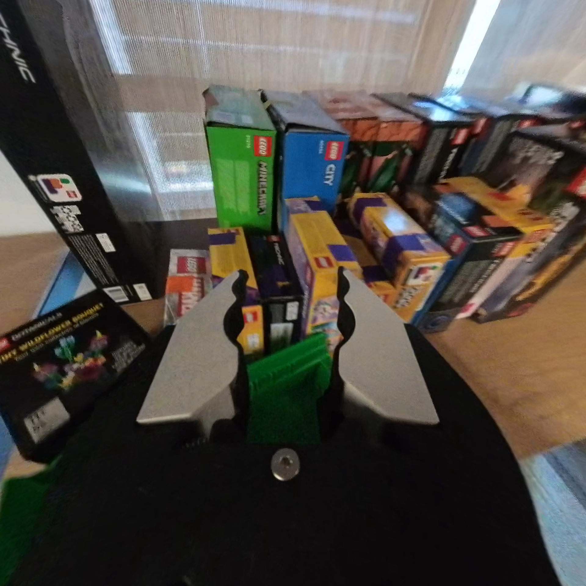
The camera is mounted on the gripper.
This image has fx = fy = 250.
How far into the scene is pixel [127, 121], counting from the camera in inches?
Around 16.7 inches.

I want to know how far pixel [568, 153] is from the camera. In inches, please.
Around 11.2 inches.

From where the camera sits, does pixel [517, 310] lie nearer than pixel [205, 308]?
No.

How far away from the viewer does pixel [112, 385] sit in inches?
Around 8.3 inches.

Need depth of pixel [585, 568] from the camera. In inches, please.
Around 27.5 inches.

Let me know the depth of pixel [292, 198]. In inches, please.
Around 12.1 inches.

